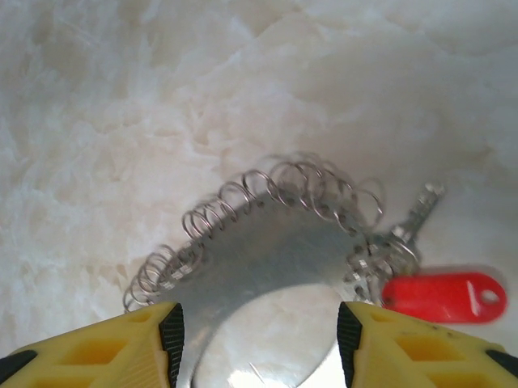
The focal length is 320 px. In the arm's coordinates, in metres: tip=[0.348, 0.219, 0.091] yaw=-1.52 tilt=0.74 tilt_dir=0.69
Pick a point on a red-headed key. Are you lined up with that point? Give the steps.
Red-headed key: pixel (443, 297)
Spot straight below the gripper: (335, 282)
Offset right in the picture ≈ 0.048 m
Offset up in the picture ≈ -0.003 m
Picture right, in the arm's axes = (cos(yaw), sin(yaw)) = (cos(-1.52), sin(-1.52)) = (0.051, -0.999)
Picture up, in the arm's axes = (-sin(yaw), cos(yaw)) = (0.999, 0.051)
Move = offset right * picture right + offset up * picture up = 0.048 * (0.051, -0.999) + (-0.003) * (0.999, 0.051) = (-0.001, -0.048) m
New position = tip + move = (0.348, 0.219) + (-0.001, -0.048) = (0.347, 0.171) m
Length of the move = sqrt((-0.001)^2 + (-0.048)^2) = 0.048 m
Lined up (within 0.02 m)? 0.048 >= 0.02, so no
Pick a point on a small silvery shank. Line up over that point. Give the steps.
Small silvery shank: pixel (419, 208)
Spot straight below the gripper: (335, 282)
Offset right in the picture ≈ 0.041 m
Offset up in the picture ≈ 0.036 m
Picture right, in the arm's axes = (cos(yaw), sin(yaw)) = (cos(-1.52), sin(-1.52)) = (0.051, -0.999)
Picture up, in the arm's axes = (-sin(yaw), cos(yaw)) = (0.999, 0.051)
Move = offset right * picture right + offset up * picture up = 0.041 * (0.051, -0.999) + 0.036 * (0.999, 0.051) = (0.038, -0.039) m
New position = tip + move = (0.348, 0.219) + (0.038, -0.039) = (0.386, 0.180) m
Length of the move = sqrt(0.038^2 + (-0.039)^2) = 0.054 m
Already lined up (within 0.02 m)? 0.054 >= 0.02, so no
